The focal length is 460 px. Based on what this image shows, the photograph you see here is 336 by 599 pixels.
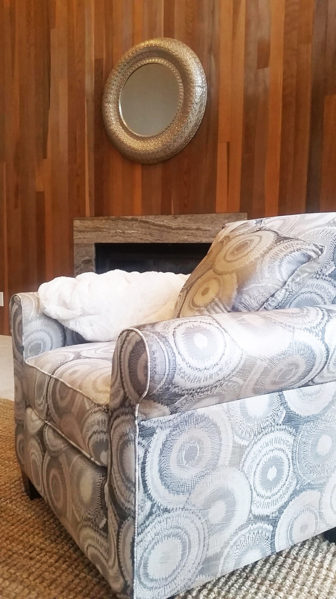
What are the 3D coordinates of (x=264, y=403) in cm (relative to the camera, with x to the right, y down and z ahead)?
(18, 20, 88)

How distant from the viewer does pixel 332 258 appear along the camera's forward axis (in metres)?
1.10

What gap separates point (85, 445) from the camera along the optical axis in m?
0.95

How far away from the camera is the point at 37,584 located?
101 centimetres

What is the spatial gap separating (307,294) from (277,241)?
15 cm

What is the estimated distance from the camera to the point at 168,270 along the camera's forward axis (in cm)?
291

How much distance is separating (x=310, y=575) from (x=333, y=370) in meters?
0.48

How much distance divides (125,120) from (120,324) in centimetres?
185

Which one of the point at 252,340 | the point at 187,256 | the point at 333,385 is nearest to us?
the point at 252,340

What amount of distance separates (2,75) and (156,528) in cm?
341

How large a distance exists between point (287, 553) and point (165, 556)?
0.44 m

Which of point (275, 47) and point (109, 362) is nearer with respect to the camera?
point (109, 362)

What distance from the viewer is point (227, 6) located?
2473 millimetres

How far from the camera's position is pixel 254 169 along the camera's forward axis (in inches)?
97.2

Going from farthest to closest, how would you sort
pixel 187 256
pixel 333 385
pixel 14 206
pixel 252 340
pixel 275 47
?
pixel 14 206 → pixel 187 256 → pixel 275 47 → pixel 333 385 → pixel 252 340

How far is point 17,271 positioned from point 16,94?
1254 millimetres

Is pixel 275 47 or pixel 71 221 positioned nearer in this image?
pixel 275 47

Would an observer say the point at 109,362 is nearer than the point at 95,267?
Yes

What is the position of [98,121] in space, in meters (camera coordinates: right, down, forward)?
(-0.45, -1.13, 2.95)

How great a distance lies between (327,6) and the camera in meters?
2.21

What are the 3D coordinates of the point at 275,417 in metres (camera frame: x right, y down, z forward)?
(0.21, 0.23, 0.90)

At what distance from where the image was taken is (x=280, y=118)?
2.38 m

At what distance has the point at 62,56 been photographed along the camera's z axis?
3037 millimetres
